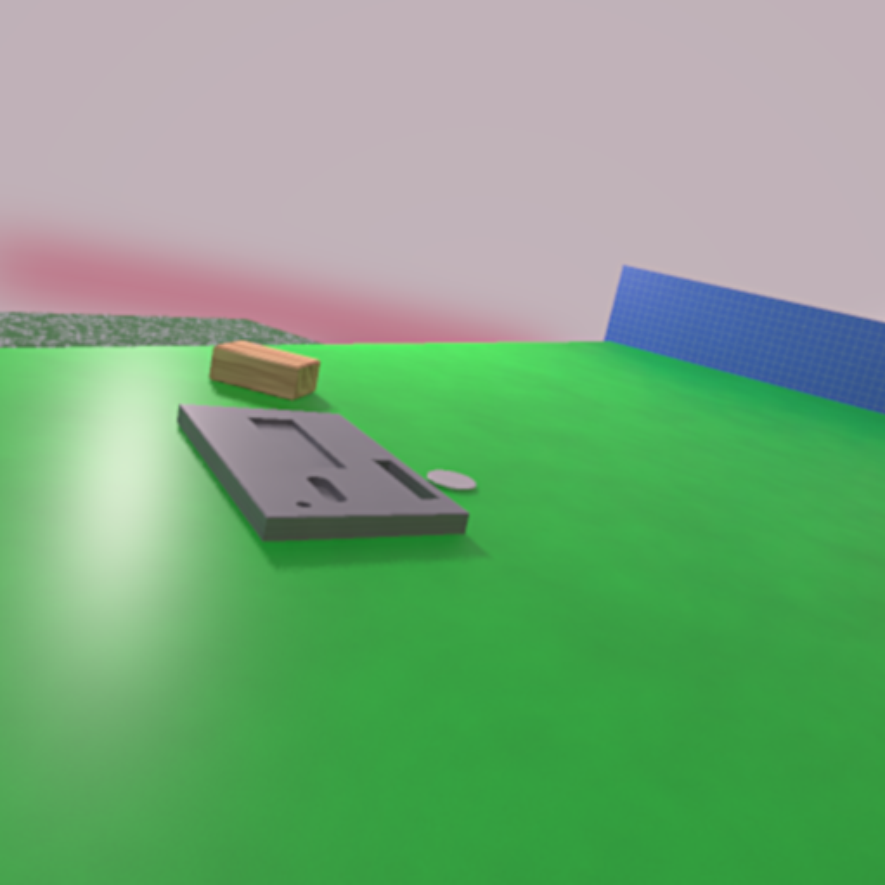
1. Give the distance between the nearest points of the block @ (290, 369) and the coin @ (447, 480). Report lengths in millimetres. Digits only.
124
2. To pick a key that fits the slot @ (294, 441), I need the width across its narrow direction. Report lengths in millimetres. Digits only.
23
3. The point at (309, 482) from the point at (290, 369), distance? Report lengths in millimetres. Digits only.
167
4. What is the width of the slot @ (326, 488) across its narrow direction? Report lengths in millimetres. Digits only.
9
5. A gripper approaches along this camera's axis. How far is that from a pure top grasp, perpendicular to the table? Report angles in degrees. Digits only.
75
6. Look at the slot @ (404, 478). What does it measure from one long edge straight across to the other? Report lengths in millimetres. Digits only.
10
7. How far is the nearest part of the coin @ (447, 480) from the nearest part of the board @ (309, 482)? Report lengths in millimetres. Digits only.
15
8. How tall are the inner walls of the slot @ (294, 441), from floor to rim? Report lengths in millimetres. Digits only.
3
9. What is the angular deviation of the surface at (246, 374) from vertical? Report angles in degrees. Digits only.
0
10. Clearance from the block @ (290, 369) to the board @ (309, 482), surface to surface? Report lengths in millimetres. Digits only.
53
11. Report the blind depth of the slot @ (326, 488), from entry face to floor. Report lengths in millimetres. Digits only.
4
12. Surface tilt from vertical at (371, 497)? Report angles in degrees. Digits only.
90
